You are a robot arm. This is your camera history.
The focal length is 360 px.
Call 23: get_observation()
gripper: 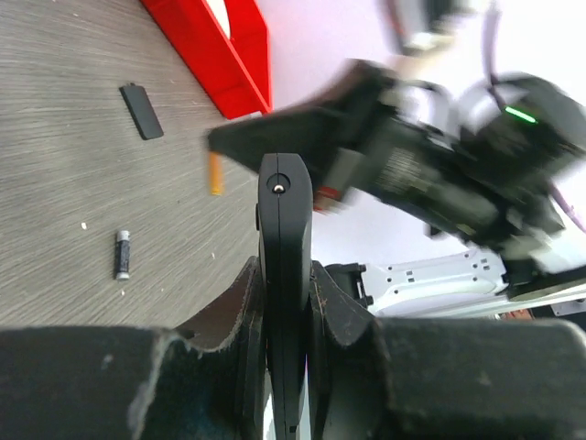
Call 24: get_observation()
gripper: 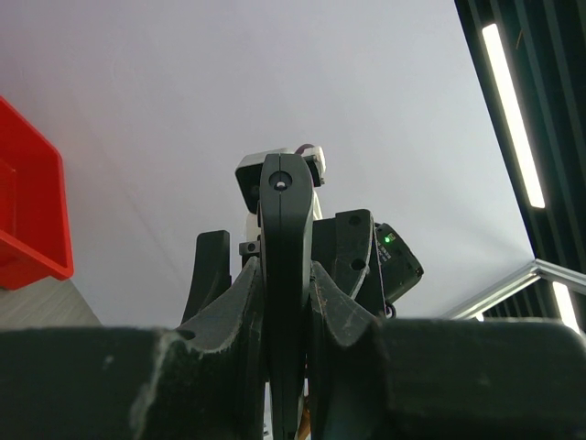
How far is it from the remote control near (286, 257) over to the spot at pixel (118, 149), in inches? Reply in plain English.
The real-world distance between the remote control near (286, 257) and the spot at pixel (118, 149) is approximately 26.3 in.
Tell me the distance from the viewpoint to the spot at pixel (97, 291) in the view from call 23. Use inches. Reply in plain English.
The spot at pixel (97, 291) in the view from call 23 lies at roughly 10.6 in from the camera.
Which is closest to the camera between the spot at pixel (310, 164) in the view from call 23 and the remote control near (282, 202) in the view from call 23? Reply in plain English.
In the comparison between the spot at pixel (310, 164) in the view from call 23 and the remote control near (282, 202) in the view from call 23, the closer to the camera is the remote control near (282, 202) in the view from call 23.
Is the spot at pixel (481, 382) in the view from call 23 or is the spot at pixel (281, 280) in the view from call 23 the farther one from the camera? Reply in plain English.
Between the spot at pixel (481, 382) in the view from call 23 and the spot at pixel (281, 280) in the view from call 23, the object deeper in the scene is the spot at pixel (281, 280) in the view from call 23.
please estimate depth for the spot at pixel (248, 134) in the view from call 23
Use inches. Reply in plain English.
Looking through the camera, the spot at pixel (248, 134) in the view from call 23 is about 9.6 in away.
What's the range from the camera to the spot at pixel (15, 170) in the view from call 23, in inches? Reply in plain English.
The distance between the lens and the spot at pixel (15, 170) in the view from call 23 is 9.3 in.
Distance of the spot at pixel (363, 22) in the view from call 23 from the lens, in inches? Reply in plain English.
Judging by eye, the spot at pixel (363, 22) in the view from call 23 is 27.5 in from the camera.
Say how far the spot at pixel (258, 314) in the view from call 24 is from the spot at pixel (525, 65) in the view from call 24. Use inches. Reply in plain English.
The estimated distance from the spot at pixel (525, 65) in the view from call 24 to the spot at pixel (258, 314) in the view from call 24 is 91.2 in.
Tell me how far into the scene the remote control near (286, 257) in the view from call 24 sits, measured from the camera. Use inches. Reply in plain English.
Judging by eye, the remote control near (286, 257) in the view from call 24 is 3.6 in from the camera.
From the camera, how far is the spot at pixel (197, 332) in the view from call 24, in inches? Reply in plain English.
The camera is separated from the spot at pixel (197, 332) in the view from call 24 by 2.8 in.
